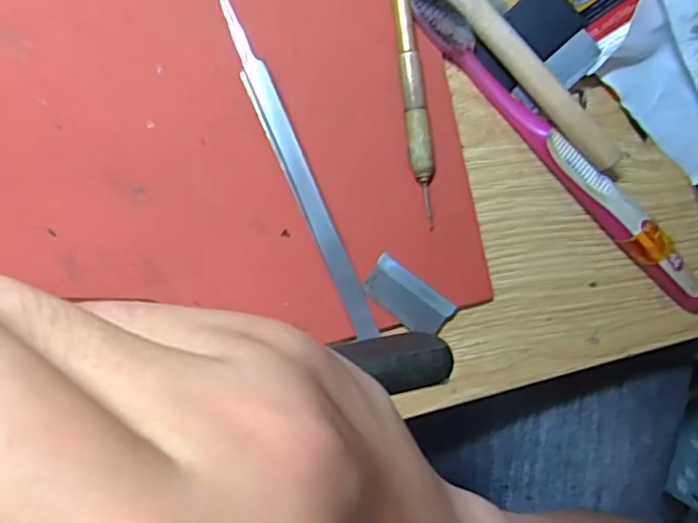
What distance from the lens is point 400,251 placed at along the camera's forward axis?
9.48 inches

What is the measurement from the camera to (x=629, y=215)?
251 millimetres

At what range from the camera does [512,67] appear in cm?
23.7

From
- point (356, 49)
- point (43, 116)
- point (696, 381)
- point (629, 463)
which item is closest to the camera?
point (43, 116)

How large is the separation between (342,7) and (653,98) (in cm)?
14.3

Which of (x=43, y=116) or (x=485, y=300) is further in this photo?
(x=485, y=300)

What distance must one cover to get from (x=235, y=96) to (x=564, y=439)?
26.7 centimetres

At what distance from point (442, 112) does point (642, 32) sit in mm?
85

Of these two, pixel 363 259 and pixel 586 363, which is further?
pixel 586 363

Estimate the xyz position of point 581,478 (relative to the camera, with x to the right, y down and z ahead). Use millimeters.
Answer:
(134, 125, 345)

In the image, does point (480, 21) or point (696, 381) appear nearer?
point (480, 21)

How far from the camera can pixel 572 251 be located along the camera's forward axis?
0.27 meters

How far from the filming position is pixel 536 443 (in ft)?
1.15

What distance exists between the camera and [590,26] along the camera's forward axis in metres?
0.24

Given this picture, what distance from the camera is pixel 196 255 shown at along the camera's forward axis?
225 mm

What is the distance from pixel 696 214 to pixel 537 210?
0.258 ft

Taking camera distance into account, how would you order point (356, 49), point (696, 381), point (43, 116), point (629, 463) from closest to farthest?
point (43, 116), point (356, 49), point (629, 463), point (696, 381)

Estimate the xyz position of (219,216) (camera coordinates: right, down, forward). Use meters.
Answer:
(-0.052, -0.018, 0.226)

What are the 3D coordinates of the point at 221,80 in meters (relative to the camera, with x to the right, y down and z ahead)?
(-0.050, -0.071, 0.223)

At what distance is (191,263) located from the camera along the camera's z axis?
0.23m

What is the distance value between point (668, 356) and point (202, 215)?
26.7 cm

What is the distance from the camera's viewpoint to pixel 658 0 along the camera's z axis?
227 mm

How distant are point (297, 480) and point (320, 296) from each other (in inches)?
6.45
